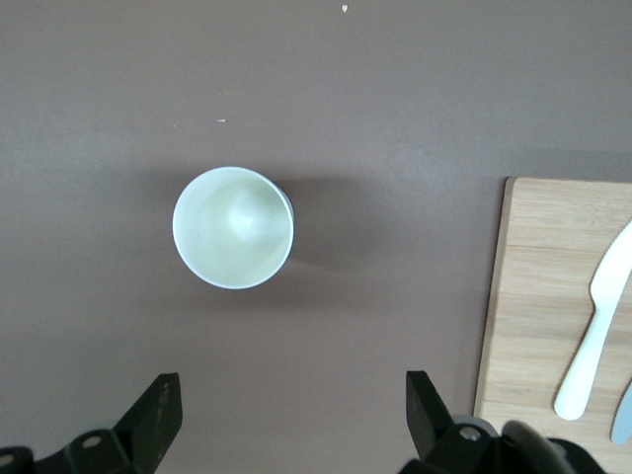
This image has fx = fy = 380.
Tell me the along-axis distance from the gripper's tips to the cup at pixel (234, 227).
0.159 m
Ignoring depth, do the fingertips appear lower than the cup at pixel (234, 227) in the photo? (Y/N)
Y
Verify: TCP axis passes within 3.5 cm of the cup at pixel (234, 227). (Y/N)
N
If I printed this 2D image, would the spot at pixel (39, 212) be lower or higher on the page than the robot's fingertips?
higher
